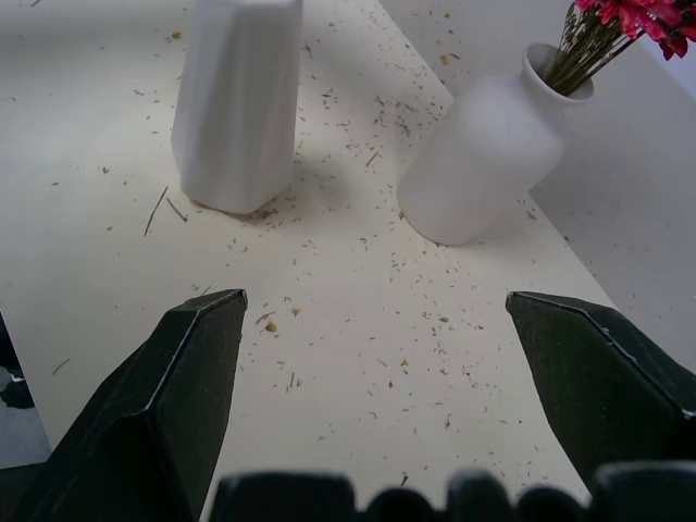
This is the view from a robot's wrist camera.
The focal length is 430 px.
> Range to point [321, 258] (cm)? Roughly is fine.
Around 30 centimeters
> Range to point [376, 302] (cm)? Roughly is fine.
Around 31 centimeters
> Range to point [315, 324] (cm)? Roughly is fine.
Around 28 centimeters
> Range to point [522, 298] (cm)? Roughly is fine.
Around 10 centimeters
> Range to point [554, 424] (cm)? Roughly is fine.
Around 9 centimeters
